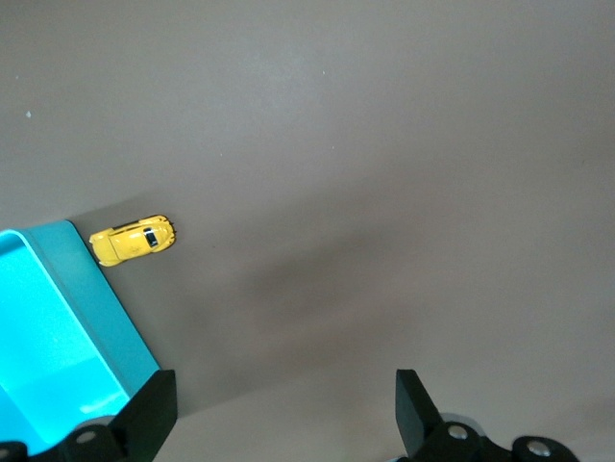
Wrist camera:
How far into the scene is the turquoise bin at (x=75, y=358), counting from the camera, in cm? The turquoise bin at (x=75, y=358) sits about 54.4 cm away.
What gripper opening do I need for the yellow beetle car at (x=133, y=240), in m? 0.045 m
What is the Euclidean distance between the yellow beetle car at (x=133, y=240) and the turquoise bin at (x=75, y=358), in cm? About 22.4 cm, straight-line.
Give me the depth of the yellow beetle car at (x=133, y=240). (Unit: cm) 47.4 cm, roughly.
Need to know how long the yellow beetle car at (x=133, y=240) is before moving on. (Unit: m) Around 0.104 m long.
